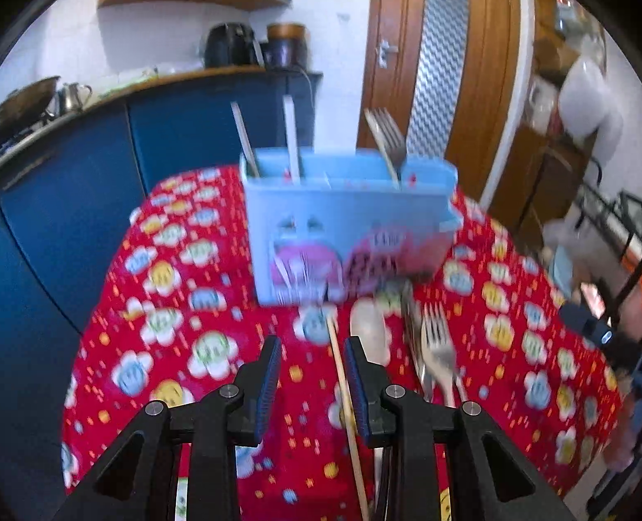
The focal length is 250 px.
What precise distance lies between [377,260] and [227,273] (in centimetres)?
14.7

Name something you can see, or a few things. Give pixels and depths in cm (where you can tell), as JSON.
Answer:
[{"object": "wooden chopstick", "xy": [346, 403]}, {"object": "fork", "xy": [438, 353], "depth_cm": 17.8}, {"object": "light-blue utensil box", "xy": [346, 226], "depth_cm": 16.8}, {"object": "pale spoon", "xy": [370, 329], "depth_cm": 18.8}, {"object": "knife", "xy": [412, 325], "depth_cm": 19.9}]

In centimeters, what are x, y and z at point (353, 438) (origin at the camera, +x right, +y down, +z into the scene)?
(2.1, 11.2, 13.1)

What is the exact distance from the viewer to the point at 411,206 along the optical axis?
6.69 inches

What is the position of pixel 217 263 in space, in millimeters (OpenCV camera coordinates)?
(-105, 2, 243)

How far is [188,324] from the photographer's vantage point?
0.610ft

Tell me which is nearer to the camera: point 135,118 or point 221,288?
point 221,288

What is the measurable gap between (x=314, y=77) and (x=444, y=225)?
1.511m

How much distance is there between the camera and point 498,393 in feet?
0.488

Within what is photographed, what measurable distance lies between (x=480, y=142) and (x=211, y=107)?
4.594 ft

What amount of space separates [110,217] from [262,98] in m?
0.773

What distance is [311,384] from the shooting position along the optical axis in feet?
0.527

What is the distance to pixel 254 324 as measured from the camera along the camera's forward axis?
19.2 cm

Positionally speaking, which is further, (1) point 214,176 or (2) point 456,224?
(1) point 214,176

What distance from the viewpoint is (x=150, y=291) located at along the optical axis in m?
0.208

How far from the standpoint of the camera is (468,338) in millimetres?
191

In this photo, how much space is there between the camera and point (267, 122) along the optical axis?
1.005 meters

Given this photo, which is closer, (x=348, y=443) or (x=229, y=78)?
(x=348, y=443)
